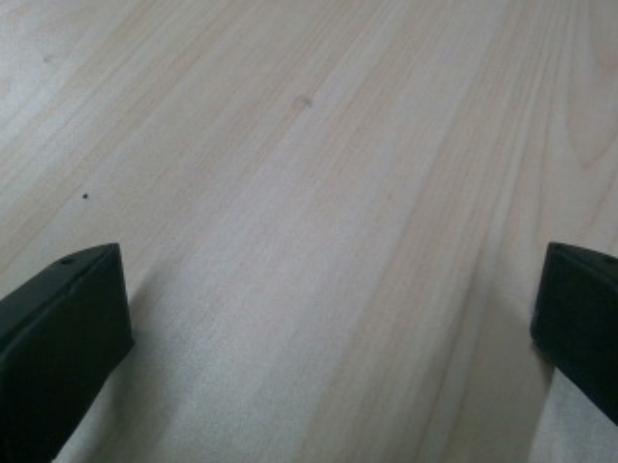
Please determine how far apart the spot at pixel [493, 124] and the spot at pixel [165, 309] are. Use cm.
10.7 centimeters.
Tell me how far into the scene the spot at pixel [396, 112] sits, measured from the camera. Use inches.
5.1 inches.
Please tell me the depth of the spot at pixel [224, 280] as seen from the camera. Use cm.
10.1 centimeters.
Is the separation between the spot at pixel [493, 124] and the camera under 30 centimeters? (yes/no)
Yes.
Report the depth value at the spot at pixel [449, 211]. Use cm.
11.4 centimeters.
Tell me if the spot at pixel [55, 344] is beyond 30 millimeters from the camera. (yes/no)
Yes.
